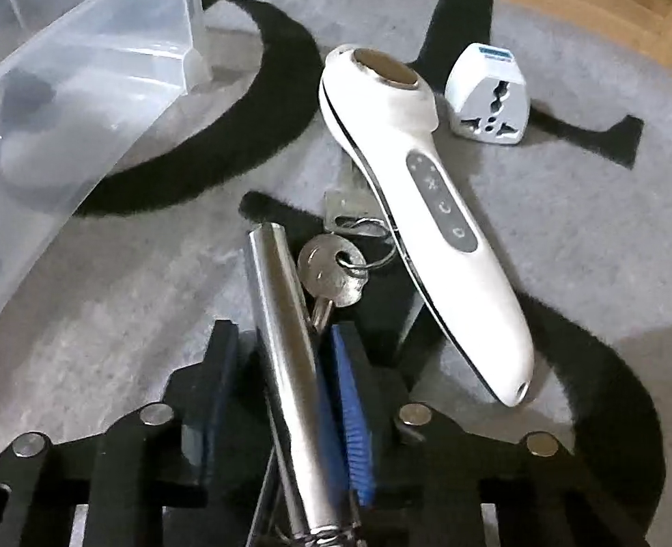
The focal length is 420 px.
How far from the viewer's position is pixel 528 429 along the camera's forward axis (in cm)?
11.7

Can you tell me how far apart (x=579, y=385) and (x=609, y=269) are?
0.055 metres

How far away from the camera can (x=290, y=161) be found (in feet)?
0.551

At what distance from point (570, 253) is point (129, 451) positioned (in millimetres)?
163

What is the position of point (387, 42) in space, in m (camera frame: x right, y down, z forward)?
(0.034, -0.133, 0.220)

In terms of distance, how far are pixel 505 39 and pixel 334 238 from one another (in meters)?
0.198

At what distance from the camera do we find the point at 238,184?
16.0 centimetres

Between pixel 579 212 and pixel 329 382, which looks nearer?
pixel 329 382

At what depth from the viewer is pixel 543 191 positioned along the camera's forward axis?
16.9 centimetres

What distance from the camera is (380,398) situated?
0.289ft

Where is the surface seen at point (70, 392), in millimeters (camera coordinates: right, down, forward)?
(-83, 40, 112)

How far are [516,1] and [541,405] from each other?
0.343 m

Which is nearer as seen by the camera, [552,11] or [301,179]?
[301,179]

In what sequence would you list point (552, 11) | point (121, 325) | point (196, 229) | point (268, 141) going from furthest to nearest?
point (552, 11) > point (268, 141) > point (196, 229) > point (121, 325)

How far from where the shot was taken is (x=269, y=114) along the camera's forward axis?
18.3cm

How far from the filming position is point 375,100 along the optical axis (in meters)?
0.146

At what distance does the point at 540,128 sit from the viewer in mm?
191
